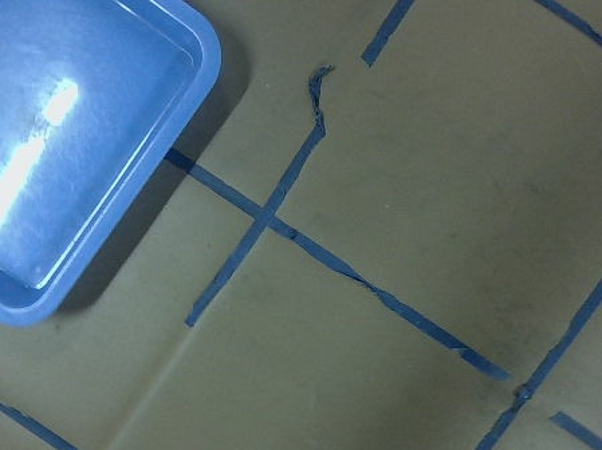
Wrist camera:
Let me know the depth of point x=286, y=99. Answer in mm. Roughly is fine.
Approx. 463 mm
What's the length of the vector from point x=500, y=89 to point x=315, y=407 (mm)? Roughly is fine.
Approx. 274 mm
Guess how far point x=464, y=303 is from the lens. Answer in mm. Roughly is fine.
Approx. 464 mm
